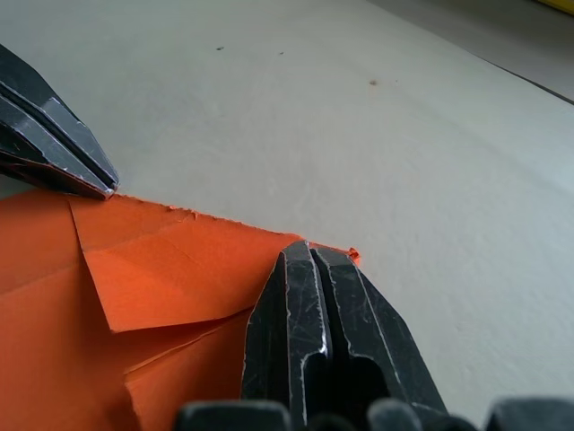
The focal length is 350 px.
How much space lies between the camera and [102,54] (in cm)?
16.3

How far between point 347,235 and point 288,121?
5.4cm

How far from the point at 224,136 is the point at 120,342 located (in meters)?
0.081

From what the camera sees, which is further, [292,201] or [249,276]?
[292,201]

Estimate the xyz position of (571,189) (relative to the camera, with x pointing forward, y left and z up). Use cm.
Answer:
(12.4, -10.2, 0.9)

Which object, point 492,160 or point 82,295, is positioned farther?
point 492,160

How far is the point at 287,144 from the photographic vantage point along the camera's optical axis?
13.4 centimetres

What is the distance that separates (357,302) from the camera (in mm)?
69

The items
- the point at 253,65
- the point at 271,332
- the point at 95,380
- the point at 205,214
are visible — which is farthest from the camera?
the point at 253,65

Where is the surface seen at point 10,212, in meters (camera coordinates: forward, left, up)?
(0.112, 0.090, 0.000)

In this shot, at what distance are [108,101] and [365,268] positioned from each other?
0.125 meters

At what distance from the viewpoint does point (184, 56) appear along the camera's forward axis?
0.163 meters

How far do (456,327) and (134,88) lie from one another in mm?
152

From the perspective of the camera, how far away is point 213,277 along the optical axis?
9.9 centimetres

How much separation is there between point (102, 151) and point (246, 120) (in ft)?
0.184

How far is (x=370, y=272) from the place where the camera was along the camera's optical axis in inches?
4.17

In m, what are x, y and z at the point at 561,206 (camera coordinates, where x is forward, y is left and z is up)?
(0.119, -0.095, 0.002)

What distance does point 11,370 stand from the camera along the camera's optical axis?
3.41 inches

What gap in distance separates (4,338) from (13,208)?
0.044 m

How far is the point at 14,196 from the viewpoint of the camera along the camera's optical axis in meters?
0.117

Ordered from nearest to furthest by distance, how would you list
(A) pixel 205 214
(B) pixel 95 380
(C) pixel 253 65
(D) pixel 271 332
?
(D) pixel 271 332 < (B) pixel 95 380 < (A) pixel 205 214 < (C) pixel 253 65

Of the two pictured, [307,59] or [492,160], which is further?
[307,59]

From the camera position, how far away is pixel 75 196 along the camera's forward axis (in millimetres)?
117
